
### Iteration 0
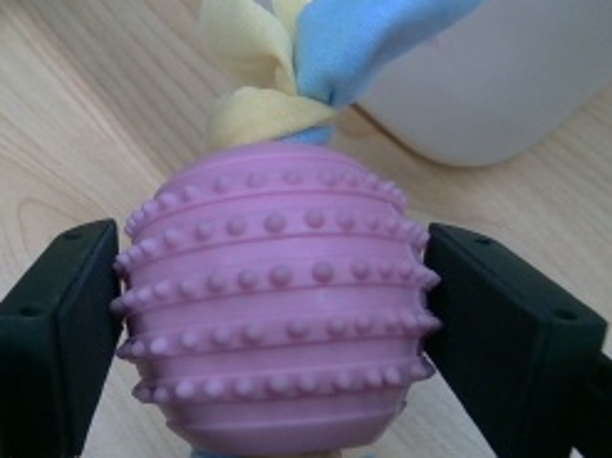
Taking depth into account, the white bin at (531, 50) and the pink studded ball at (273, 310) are 0.145 metres apart.
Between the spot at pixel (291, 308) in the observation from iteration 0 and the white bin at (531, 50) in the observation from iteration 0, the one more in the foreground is the spot at pixel (291, 308) in the observation from iteration 0.

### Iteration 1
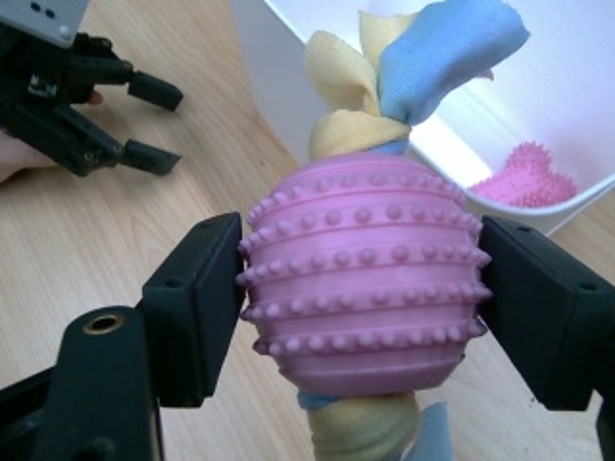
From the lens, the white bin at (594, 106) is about 0.263 metres away.
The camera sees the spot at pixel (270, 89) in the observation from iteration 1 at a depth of 0.284 metres.
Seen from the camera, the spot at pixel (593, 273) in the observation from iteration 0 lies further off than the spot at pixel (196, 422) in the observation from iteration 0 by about 0.132 metres.
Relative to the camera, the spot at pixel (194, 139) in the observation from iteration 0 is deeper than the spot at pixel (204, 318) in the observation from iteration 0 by 0.140 metres.
